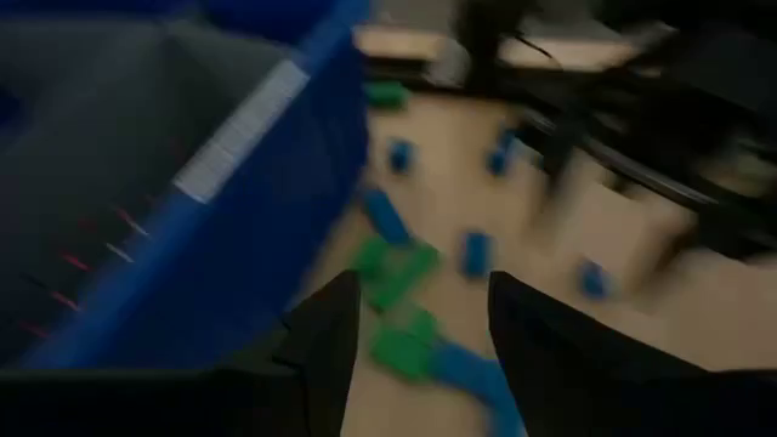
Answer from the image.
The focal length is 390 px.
1. Put a dot at the midpoint of the long blue block @ x=386, y=222 and the grey divider @ x=134, y=98: is the long blue block @ x=386, y=222 to the dot's left or right?
right
2. To push the long blue block @ x=386, y=222 closer to the grey divider @ x=134, y=98, which way in the camera image should the gripper shove it, right or left?
left
